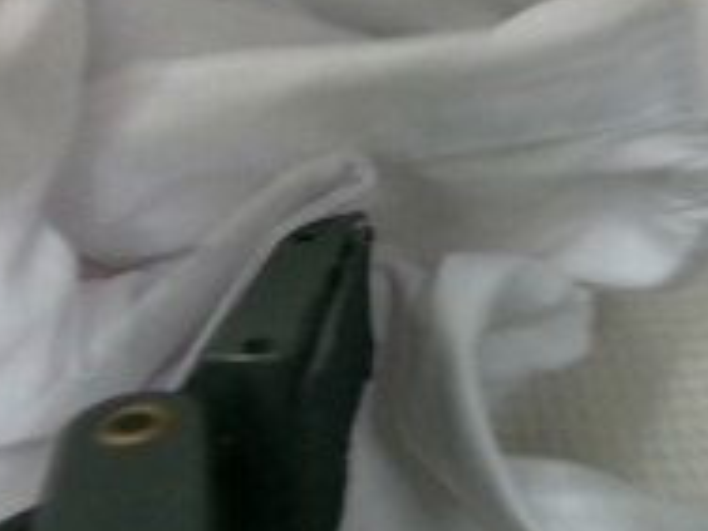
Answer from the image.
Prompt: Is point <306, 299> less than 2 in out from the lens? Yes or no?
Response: No

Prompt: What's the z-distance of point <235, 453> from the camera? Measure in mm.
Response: 76 mm

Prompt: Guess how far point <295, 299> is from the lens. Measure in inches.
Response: 3.2 in

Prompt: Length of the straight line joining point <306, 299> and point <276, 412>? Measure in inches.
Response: 0.5 in

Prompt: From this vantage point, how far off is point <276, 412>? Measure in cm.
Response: 7.4 cm

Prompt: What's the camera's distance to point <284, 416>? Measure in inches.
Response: 2.9 in

